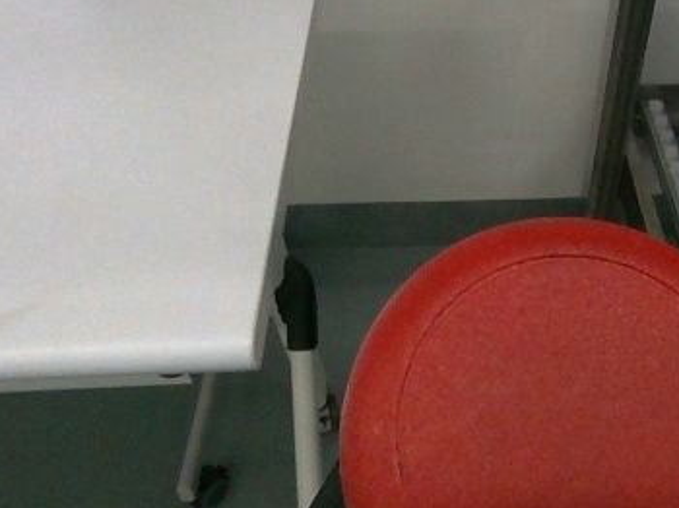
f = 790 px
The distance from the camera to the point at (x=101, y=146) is 0.618 meters.
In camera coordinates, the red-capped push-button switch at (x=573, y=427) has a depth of 0.061 meters.
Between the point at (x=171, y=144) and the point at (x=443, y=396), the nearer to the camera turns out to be the point at (x=443, y=396).
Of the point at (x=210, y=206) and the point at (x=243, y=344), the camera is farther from the point at (x=210, y=206).
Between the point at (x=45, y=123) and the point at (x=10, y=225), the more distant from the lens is the point at (x=45, y=123).
